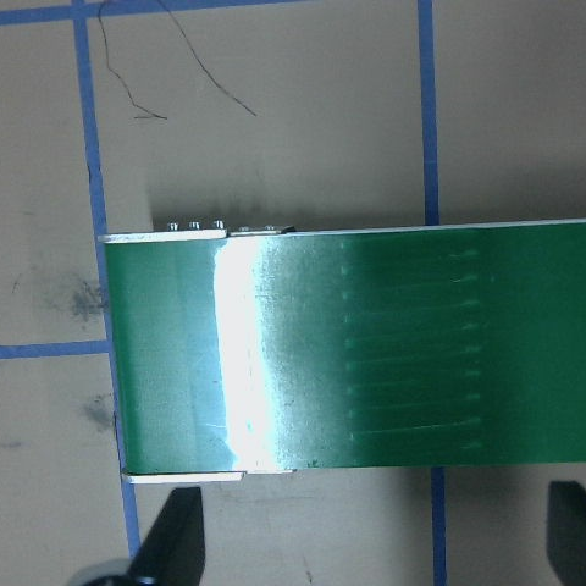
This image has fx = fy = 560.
Question: Give the lateral move that would center the gripper on the green conveyor belt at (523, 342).
Answer: Right: 108 mm.

Question: Along the line the hand is pointing, how far ahead of the fingertips does the green conveyor belt lie?
Answer: 189 mm.

